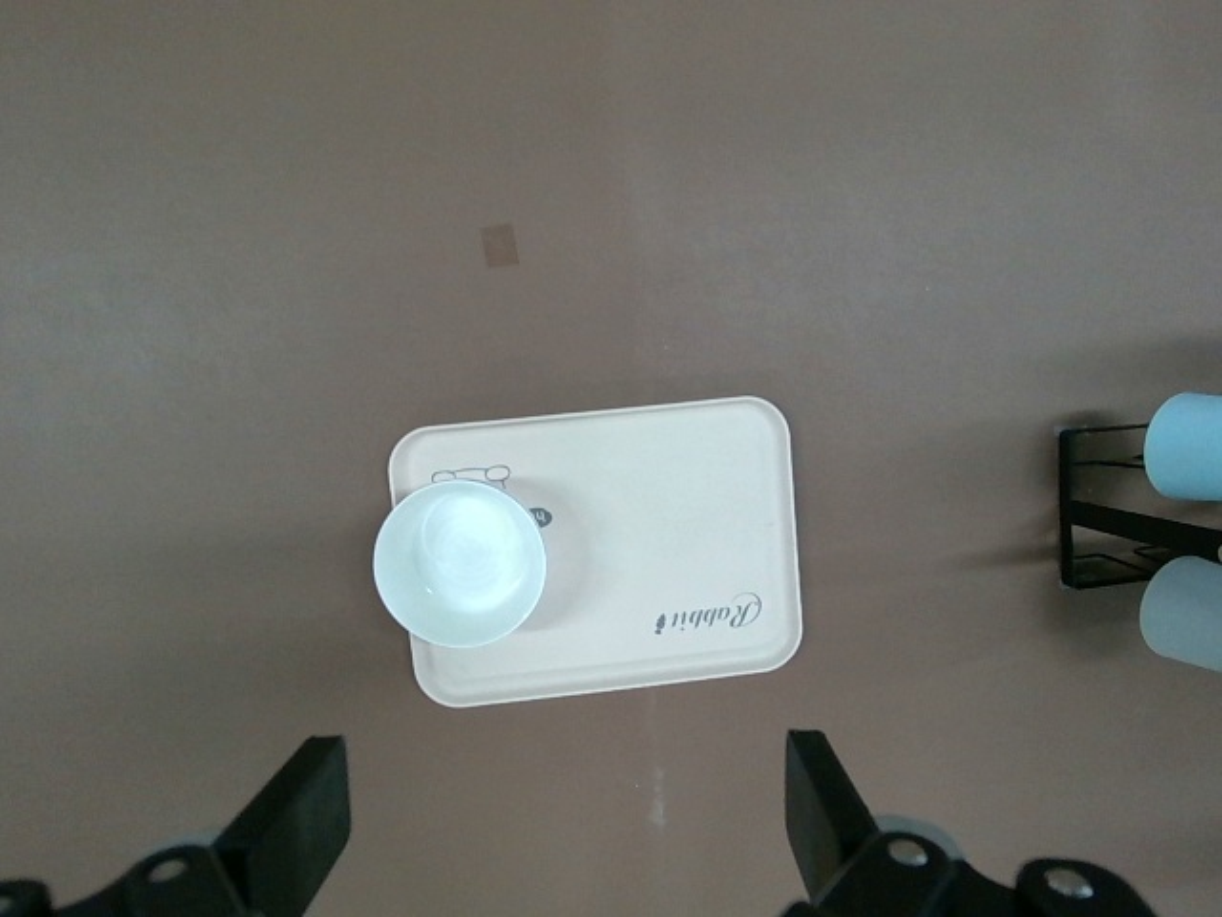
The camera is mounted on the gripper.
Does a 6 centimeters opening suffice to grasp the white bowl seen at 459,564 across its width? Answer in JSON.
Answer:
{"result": false}
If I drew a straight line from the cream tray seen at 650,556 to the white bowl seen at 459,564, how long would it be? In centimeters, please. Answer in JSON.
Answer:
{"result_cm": 15}
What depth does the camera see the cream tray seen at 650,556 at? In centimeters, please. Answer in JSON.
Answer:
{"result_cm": 58}
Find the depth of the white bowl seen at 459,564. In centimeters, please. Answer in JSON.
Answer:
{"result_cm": 56}
